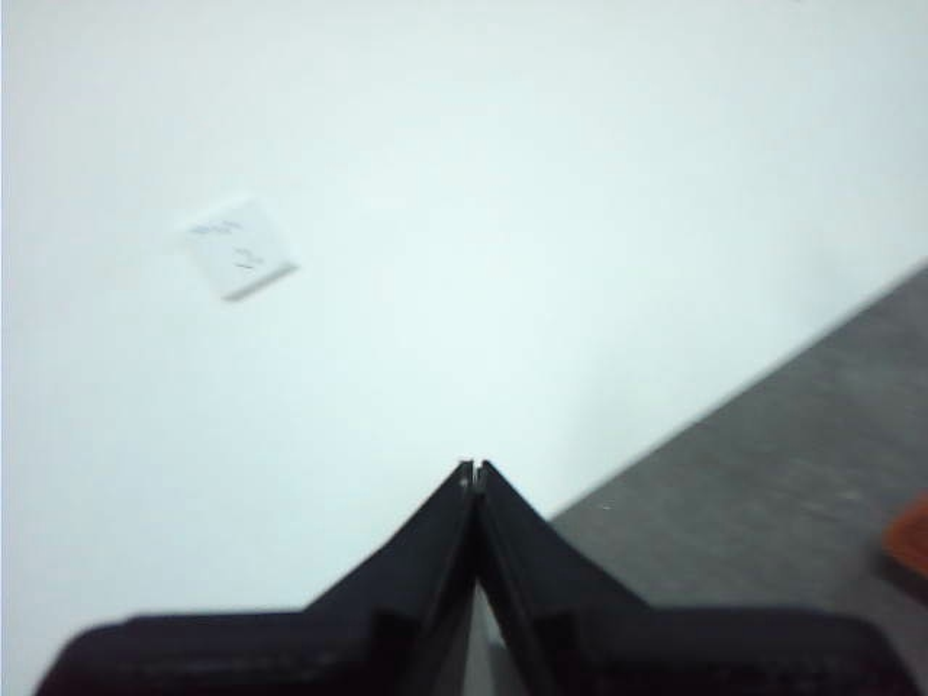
Input: What width must the gripper clear to close on the socket?
Output: Somewhere near 9.5 cm.
Input: How far off is the socket from whoever took this picture?
Output: It's 73.4 cm away.
Input: Estimate the distance that separates the table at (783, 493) and the socket at (237, 250).
Output: roughly 67.5 cm
